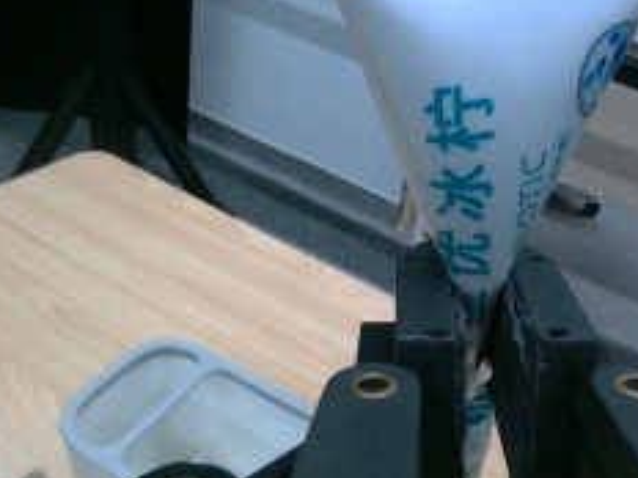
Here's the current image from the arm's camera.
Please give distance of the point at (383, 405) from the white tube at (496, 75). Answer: 3.9 cm
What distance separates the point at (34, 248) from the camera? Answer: 53.7 cm
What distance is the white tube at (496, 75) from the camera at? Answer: 6.5 cm
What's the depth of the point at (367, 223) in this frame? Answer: 167.4 cm
